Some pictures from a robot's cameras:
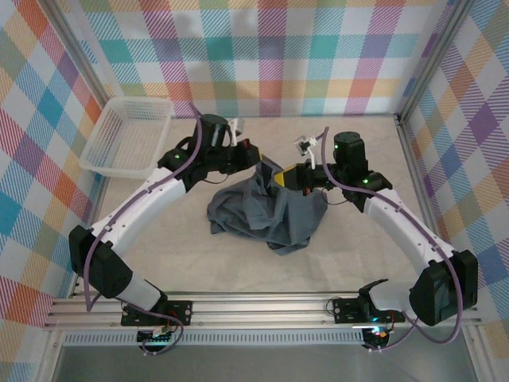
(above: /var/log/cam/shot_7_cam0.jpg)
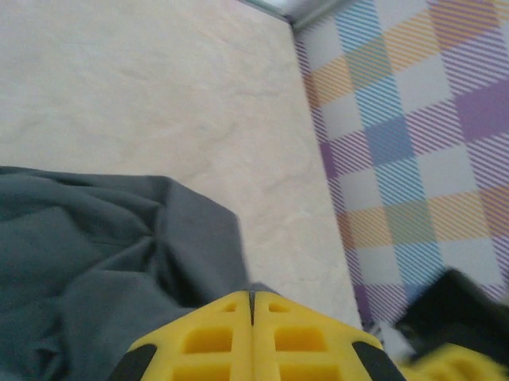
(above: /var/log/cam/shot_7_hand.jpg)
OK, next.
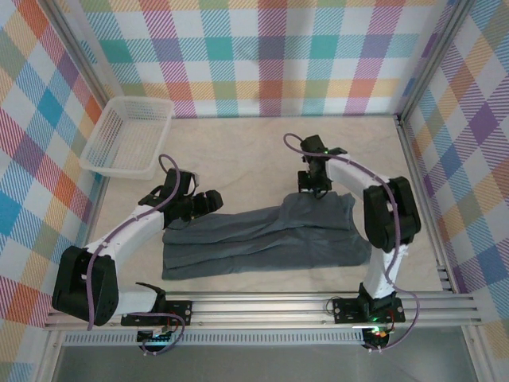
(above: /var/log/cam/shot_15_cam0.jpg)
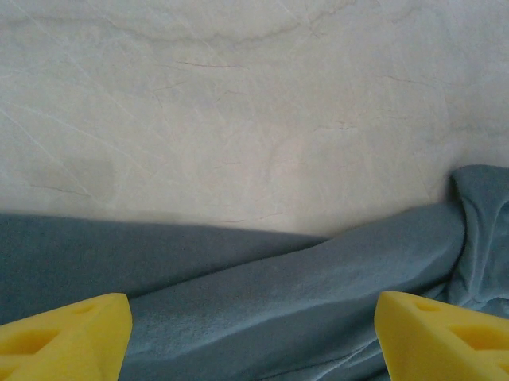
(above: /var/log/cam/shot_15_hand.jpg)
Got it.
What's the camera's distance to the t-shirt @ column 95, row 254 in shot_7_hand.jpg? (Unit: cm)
28.7
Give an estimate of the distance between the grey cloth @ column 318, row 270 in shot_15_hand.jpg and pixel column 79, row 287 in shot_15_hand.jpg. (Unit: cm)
12.8
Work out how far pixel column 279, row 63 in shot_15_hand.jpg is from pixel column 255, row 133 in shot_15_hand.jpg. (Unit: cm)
4.9
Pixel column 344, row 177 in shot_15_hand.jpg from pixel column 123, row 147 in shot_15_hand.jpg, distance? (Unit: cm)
14.7
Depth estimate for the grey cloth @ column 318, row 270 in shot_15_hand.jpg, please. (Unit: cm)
18.7
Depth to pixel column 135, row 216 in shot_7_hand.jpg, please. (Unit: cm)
32.5
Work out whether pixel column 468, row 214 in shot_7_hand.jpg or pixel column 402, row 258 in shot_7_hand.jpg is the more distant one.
pixel column 402, row 258 in shot_7_hand.jpg
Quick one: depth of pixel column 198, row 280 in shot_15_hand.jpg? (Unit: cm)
16.2
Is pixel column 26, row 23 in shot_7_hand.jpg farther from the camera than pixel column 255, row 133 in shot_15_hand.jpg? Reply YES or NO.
YES
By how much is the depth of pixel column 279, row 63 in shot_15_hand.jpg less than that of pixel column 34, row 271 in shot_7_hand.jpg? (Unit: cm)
5.3
